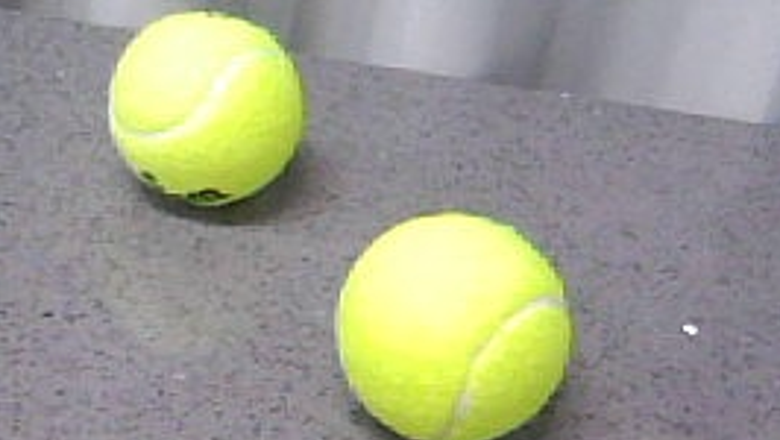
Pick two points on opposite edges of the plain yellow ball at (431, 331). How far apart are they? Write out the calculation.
True size: about 6.5 cm
Edges: (338, 331), (570, 331)
Size in the image = 570 - 338 = 232 px
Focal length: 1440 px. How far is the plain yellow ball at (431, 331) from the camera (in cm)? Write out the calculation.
Depth = focal length * true size / size in the image = 1440 * 6.5 / 232 = 40.3 cm
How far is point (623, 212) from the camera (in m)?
0.553
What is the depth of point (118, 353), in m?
0.436
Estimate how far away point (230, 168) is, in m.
0.485
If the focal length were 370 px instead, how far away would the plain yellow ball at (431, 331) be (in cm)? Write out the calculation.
Depth = focal length * true size / size in the image = 370 * 6.5 / 232 = 10.4 cm
